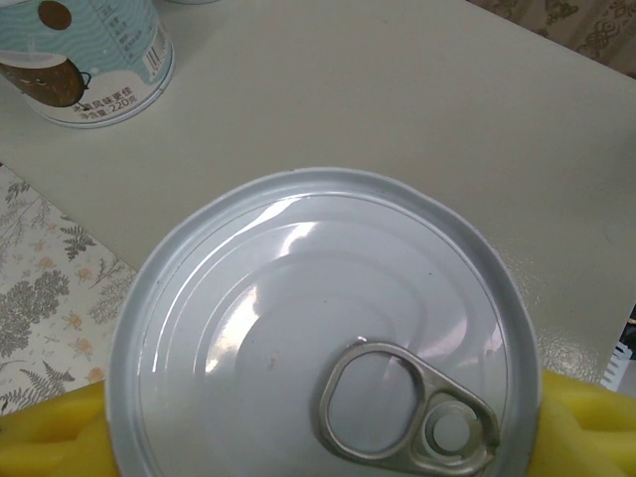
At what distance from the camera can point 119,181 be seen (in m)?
0.170

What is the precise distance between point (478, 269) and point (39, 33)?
0.537 feet

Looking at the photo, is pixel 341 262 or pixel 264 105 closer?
pixel 341 262

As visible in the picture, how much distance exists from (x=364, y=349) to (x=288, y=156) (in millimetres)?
121

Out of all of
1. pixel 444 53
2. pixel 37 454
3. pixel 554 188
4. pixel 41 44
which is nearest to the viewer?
pixel 37 454

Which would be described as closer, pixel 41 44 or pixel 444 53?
pixel 41 44

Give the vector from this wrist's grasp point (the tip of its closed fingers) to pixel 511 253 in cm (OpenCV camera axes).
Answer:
(7.5, -2.8, 6.2)

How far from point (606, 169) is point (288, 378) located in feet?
0.569

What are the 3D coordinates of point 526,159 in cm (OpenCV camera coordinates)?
(9.1, -3.5, 17.0)

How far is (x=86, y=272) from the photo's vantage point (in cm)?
51.7

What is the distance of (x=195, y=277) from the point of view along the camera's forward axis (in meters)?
0.070

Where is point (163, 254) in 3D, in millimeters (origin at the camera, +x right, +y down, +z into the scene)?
(-28, 3, 70)

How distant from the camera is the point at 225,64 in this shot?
19.2 cm

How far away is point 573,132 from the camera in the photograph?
0.175m

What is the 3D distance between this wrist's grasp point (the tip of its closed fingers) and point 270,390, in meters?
0.029

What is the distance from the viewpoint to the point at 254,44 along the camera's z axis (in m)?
0.196

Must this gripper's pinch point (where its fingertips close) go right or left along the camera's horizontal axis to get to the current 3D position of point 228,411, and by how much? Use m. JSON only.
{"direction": "left", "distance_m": 0.018}

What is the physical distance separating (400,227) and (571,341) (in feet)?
0.374

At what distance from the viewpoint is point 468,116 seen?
17.9 cm

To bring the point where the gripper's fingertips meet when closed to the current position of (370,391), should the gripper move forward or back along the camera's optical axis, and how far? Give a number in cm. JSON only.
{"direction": "back", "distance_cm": 2.6}

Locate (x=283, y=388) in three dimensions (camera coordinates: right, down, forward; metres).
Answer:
(-0.007, 0.026, 0.068)

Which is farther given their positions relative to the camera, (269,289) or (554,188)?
(554,188)

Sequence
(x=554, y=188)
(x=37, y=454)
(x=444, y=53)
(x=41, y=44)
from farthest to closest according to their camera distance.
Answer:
(x=444, y=53)
(x=554, y=188)
(x=41, y=44)
(x=37, y=454)

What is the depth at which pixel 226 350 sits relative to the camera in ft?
0.224

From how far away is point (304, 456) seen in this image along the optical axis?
0.066 meters

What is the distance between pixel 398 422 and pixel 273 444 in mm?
22

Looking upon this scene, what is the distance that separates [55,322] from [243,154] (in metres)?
0.469
